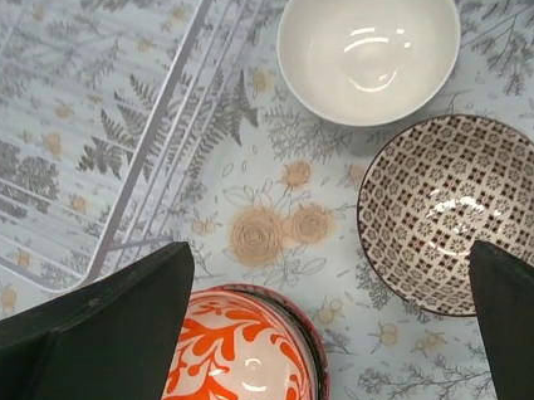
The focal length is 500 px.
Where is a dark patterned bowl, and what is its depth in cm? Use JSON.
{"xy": [455, 181], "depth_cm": 33.4}
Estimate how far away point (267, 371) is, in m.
0.317
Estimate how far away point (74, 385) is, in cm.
8.3
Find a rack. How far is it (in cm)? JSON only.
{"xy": [30, 47], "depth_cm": 42.5}
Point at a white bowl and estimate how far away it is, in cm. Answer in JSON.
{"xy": [368, 30], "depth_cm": 36.8}
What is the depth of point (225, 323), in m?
0.318
